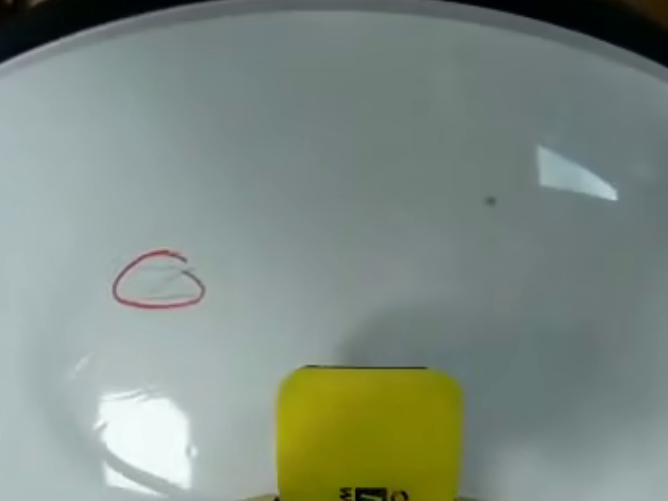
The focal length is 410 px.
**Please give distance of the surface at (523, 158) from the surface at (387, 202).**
68 millimetres.

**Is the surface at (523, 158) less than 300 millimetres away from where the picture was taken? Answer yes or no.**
Yes.

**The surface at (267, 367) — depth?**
152 millimetres.

